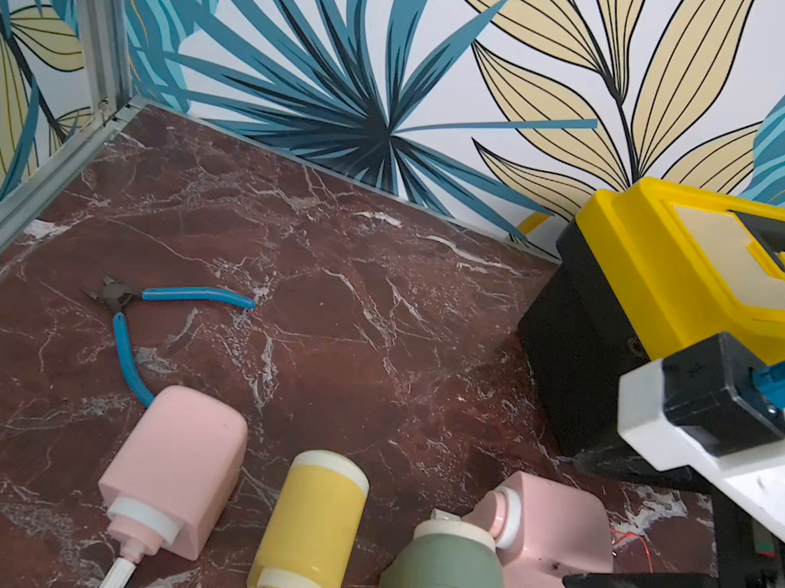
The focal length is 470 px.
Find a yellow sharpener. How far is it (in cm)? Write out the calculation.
Pixel: (296, 575)
Edges: (250, 570), (343, 576)
Apparent span = sqrt((343 - 250)**2 + (576 - 570)**2) = 93 px
True span ~ 4.8 cm
Depth = focal length * true span / apparent span = 470 * 4.8 / 93 = 24.3 cm
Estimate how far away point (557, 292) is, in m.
0.428
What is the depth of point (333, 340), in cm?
41.7
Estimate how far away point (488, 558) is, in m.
0.261
